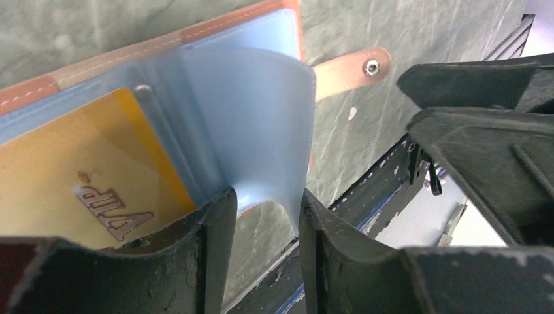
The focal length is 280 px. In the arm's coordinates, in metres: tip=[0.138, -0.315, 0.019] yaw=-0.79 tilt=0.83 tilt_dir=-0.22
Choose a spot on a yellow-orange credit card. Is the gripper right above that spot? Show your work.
Yellow-orange credit card: pixel (93, 190)
Where the gripper would land: (264, 191)
Offset right in the image ~ -0.072 m
Offset up in the image ~ 0.029 m
Image right, in the arm's axes = (cos(yaw), sin(yaw)) = (cos(-0.79), sin(-0.79)) = (0.704, -0.710)
Image up, in the arm's axes = (-sin(yaw), cos(yaw)) = (0.710, 0.704)
Move = offset right * image right + offset up * image up = -0.072 * (0.704, -0.710) + 0.029 * (0.710, 0.704) = (-0.030, 0.072) m
New position = tip + move = (0.138, -0.315) + (-0.030, 0.072) = (0.108, -0.243) m
Distance to move = sqrt((-0.030)**2 + 0.072**2) = 0.078 m
Lined up (within 0.02 m)? 0.078 >= 0.02, so no
